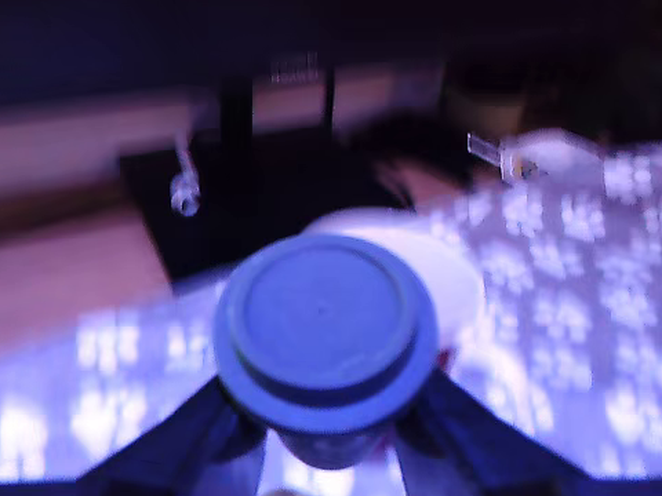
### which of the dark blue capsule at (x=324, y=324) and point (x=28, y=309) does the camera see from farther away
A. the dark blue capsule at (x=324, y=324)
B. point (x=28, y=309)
B

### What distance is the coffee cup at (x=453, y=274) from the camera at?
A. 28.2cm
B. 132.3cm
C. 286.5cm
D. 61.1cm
A

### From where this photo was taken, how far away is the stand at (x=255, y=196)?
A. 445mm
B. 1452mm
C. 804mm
A

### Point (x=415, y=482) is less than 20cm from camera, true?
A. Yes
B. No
A

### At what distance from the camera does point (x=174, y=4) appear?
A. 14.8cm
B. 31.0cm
B

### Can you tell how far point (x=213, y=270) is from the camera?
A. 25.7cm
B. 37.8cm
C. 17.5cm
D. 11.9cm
B

